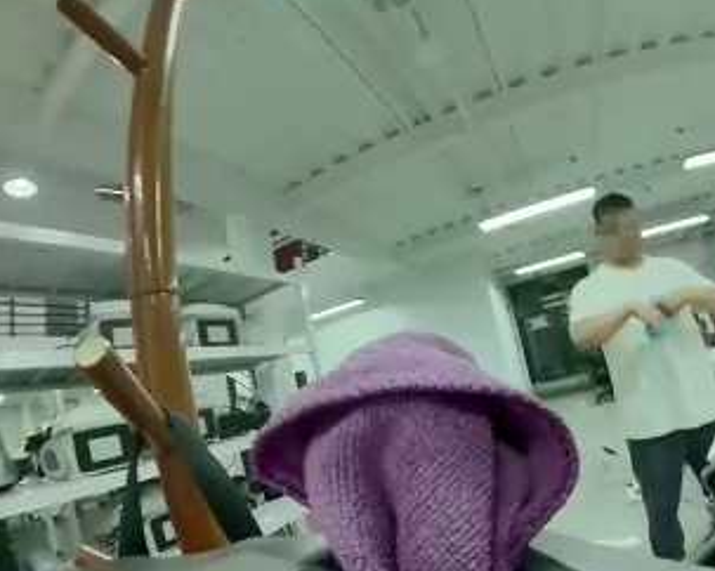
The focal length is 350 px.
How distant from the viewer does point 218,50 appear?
173.4 centimetres

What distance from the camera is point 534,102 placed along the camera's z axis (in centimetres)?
215.1

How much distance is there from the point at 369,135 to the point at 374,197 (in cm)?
88.7

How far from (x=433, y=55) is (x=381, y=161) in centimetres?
110.9

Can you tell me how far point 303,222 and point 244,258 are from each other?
0.821 metres

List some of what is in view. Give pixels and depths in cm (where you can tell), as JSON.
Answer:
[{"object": "stand", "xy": [161, 194], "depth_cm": 24.6}, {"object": "cloth", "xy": [428, 506]}]

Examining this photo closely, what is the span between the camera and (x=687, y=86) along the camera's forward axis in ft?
6.518

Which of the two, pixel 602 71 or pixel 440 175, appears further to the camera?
pixel 440 175

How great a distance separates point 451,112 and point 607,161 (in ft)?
6.728

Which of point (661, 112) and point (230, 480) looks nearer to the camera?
point (230, 480)

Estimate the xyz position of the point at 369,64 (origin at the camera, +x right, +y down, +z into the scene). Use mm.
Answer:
(27, -1287, 1983)

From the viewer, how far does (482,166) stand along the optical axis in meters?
3.172

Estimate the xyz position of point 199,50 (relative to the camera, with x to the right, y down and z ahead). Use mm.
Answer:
(-838, -1208, 1703)

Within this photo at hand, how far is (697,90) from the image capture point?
6.577 ft

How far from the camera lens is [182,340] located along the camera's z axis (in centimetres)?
23.2

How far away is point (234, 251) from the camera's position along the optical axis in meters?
2.640

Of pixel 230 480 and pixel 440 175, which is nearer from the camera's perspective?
pixel 230 480

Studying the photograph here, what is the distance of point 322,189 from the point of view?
118.58 inches
